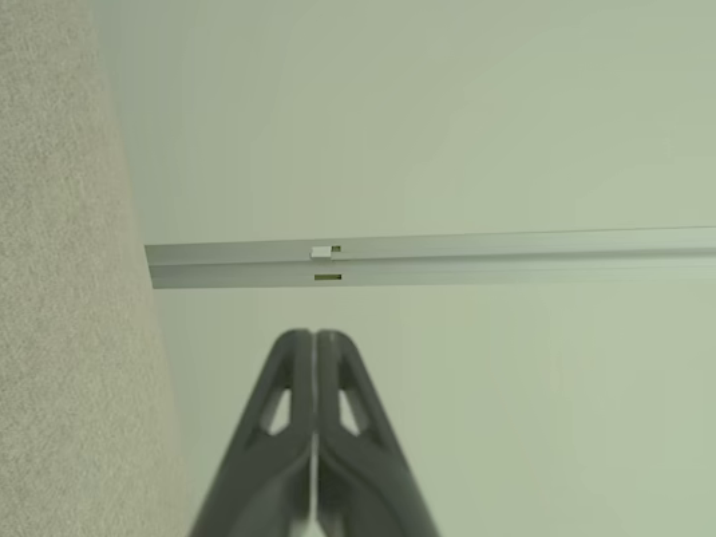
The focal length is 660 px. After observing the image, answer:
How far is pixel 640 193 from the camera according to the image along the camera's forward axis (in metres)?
0.761

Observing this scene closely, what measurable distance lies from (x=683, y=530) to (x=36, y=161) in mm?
1030

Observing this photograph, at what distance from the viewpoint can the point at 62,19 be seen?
0.333 metres

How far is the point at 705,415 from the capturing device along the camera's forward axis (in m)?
0.886

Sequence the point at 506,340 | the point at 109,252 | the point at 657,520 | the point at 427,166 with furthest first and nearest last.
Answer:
the point at 657,520 → the point at 506,340 → the point at 427,166 → the point at 109,252

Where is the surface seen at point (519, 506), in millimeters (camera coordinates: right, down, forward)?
(239, 350, 958)

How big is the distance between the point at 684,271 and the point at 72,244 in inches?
27.71

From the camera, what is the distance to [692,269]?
791 mm

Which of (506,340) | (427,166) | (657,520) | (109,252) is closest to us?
(109,252)

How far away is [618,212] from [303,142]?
36.8 centimetres

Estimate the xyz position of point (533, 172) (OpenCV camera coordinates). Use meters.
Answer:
(0.195, -0.108, 0.756)

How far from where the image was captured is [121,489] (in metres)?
0.373

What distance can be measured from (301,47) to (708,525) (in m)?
0.884

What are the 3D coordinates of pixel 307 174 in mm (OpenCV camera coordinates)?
(-59, -112, 772)

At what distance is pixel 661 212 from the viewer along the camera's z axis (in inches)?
30.34

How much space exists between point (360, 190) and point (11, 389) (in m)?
0.564

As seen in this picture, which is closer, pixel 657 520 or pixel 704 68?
pixel 704 68

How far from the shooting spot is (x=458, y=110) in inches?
28.65

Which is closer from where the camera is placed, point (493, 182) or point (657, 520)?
point (493, 182)

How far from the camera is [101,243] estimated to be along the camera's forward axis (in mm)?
365

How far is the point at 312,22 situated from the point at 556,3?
0.242m

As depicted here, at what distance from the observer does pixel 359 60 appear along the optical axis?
708 millimetres

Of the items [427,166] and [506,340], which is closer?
[427,166]
